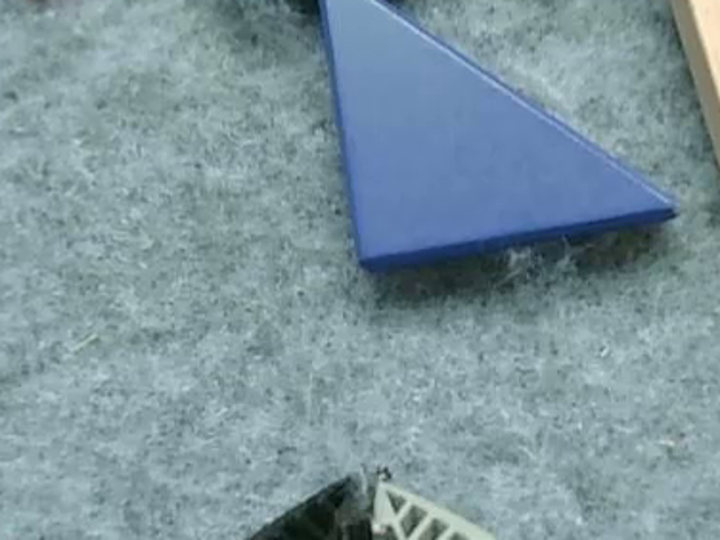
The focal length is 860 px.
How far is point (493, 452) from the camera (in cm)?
13.4
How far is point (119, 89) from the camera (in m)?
0.142
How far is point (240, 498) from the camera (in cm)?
13.7
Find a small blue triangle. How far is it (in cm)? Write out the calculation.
Position in the image: (460, 169)
Endpoints: (372, 268), (500, 82)
Span in the image = sqrt((500 - 372)^2 + (268 - 82)^2) = 226 px
Actual span: about 3.3 cm
Distance from the camera = focal length * actual span / span in the image = 860 * 3.3 / 226 = 12.6 cm
